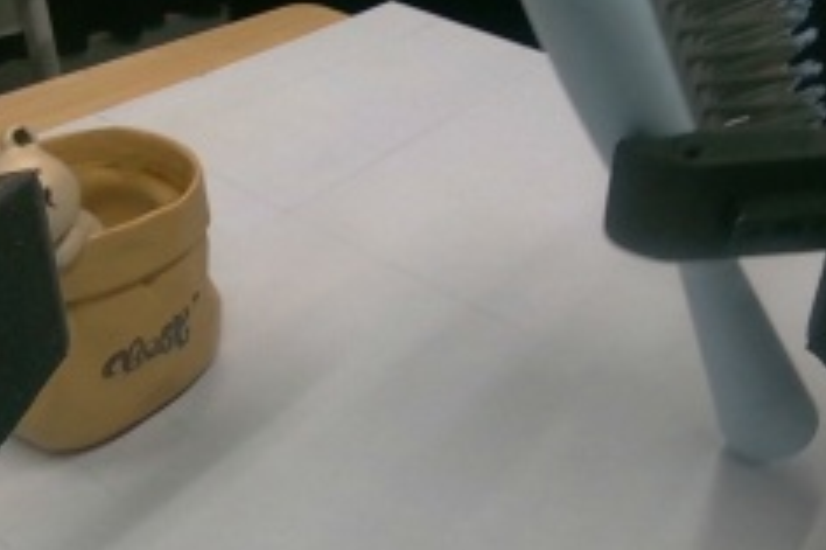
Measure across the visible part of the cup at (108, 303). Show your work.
True size ≈ 10.0 cm
Endpoints: (72, 133), (135, 424)
Size in the image = sqrt((135 - 72)^2 + (424 - 133)^2) = 298 px
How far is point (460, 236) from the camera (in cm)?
36.0
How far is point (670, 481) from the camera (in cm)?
25.1
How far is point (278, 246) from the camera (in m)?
0.342
